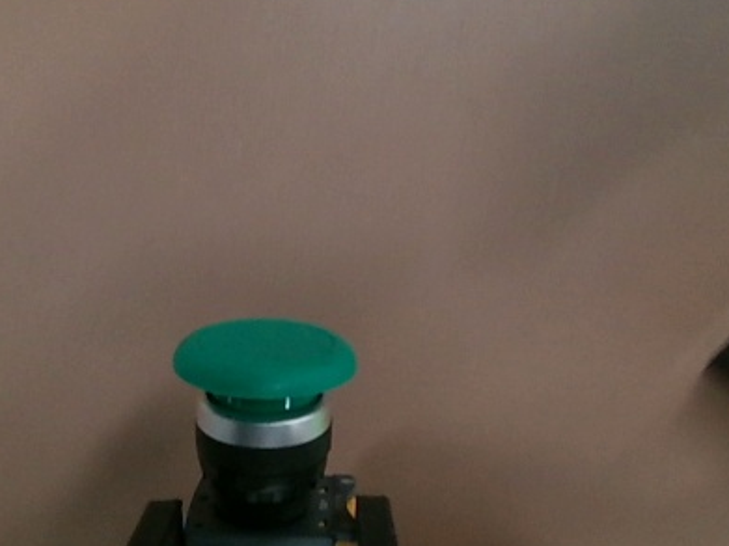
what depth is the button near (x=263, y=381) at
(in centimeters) Somewhere near 14.4 cm.
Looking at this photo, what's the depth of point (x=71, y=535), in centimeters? I'd say 37.2 cm.
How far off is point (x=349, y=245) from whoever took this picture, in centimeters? Somewhere near 35.2 cm.
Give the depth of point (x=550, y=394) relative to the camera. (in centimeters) The depth is 37.3 cm.
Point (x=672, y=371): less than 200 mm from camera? No.
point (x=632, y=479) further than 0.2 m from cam Yes.
